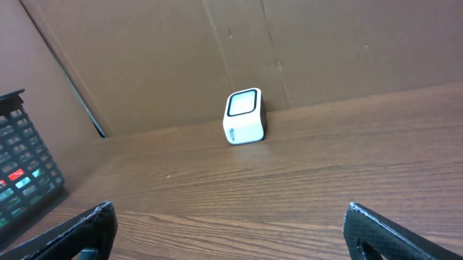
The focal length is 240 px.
depth reading for the scanner at pixel [244, 116] (centimeters) = 53
left or right the scanner at pixel [244, 116] = right
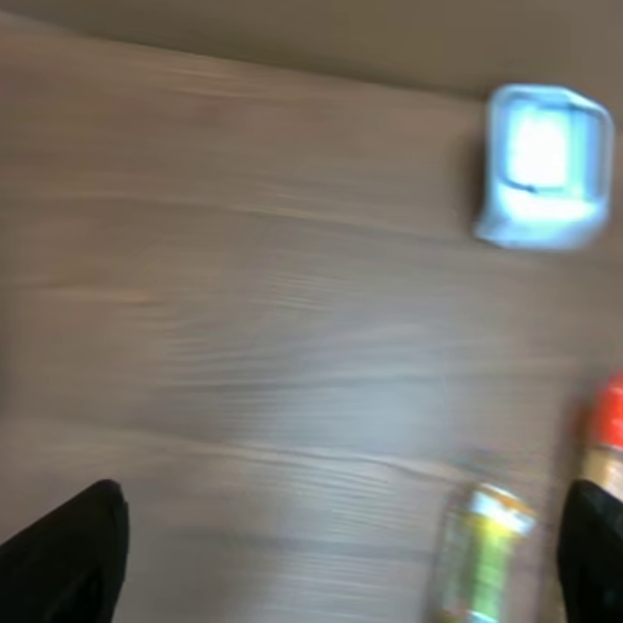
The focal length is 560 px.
depth reading for the green packet (centimeters) = 43
left or right the green packet = right
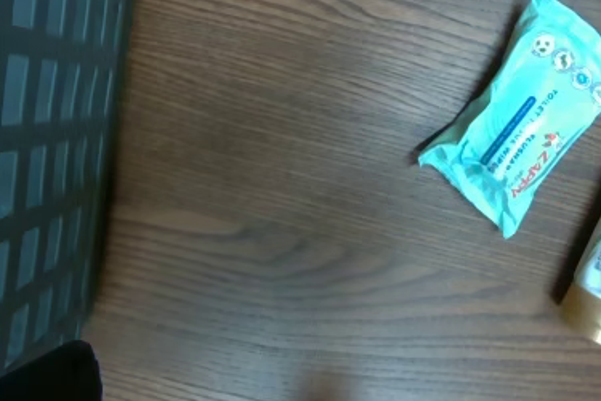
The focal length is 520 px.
depth reading for the soft teal pouch at pixel [526, 109] (centimeters) = 31
left or right the soft teal pouch at pixel [526, 109] = right
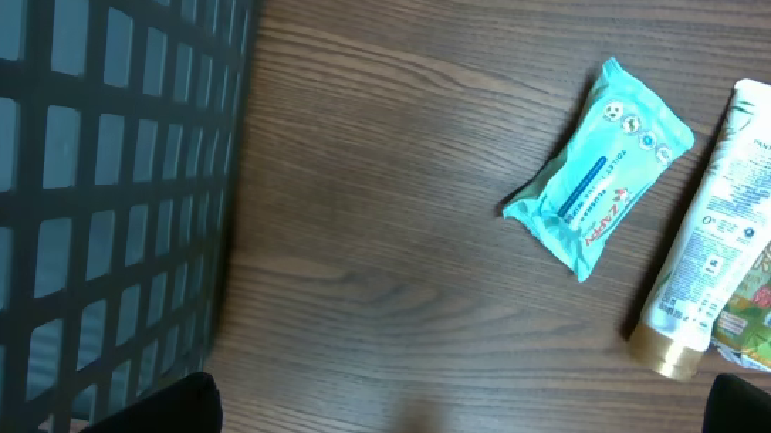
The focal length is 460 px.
depth reading for the grey basket at pixel [112, 195] (centimeters) = 18
left or right the grey basket at pixel [112, 195] = left
